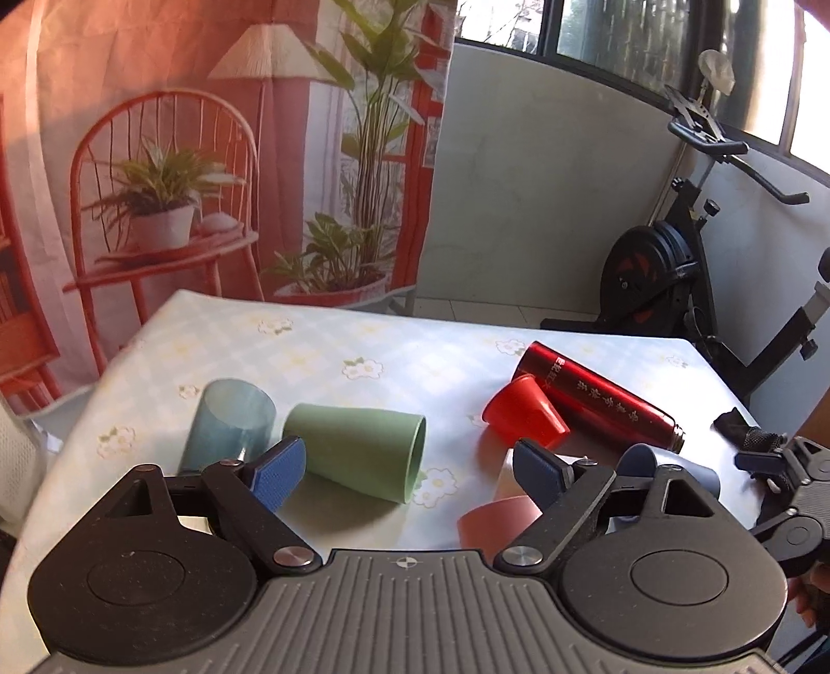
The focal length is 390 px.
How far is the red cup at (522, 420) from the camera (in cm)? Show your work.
True size ≈ 5.6 cm
Edge pixels: (500, 436), (550, 402)
Apparent size = √((550 − 500)² + (436 − 402)²) = 60 px
Distance = focal length × true size / apparent size = 390 × 5.6 / 60 = 36.4 cm
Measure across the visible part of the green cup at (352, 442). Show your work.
True size ≈ 6.1 cm
Edge pixels: (345, 486), (358, 408)
Apparent size = √((358 − 345)² + (486 − 408)²) = 79 px
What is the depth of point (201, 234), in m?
0.710
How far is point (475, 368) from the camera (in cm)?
45.4
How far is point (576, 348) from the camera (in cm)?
52.1
